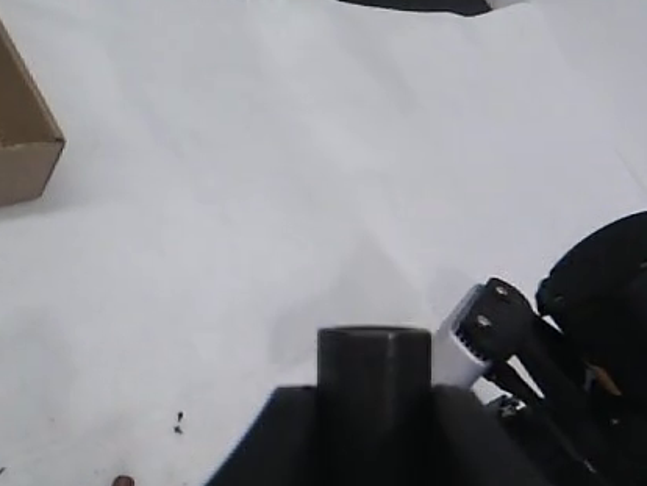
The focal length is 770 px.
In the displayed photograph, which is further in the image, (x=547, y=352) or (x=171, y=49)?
(x=171, y=49)

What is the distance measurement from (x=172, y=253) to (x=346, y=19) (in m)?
0.310

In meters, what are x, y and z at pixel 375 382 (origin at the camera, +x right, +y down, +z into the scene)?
(0.007, 0.019, 0.105)

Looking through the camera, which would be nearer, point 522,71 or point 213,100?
point 213,100

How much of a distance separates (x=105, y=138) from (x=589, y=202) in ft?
1.455

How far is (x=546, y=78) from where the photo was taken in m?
0.785

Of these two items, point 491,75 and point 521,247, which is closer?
point 521,247

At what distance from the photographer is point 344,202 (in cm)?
53.2

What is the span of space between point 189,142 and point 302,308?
0.417ft

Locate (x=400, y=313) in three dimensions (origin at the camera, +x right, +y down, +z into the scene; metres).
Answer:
(0.051, 0.046, 0.503)

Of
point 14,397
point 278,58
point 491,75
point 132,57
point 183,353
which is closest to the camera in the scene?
point 14,397

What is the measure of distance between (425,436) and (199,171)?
39.2cm

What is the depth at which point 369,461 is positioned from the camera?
103 millimetres

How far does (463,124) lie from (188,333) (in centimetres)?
34.7

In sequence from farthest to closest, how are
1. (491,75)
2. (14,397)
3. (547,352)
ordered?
1. (491,75)
2. (14,397)
3. (547,352)

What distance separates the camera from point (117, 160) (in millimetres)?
454

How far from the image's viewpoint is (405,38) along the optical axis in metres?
0.687

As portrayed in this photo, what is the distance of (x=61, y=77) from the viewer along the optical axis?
1.529 ft

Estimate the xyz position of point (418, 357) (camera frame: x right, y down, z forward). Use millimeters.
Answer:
(13, 16, 107)

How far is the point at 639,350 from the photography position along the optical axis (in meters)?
0.291

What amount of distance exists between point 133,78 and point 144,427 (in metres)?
0.228

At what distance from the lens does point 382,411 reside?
10.4cm

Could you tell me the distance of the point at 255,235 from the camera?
0.476 metres
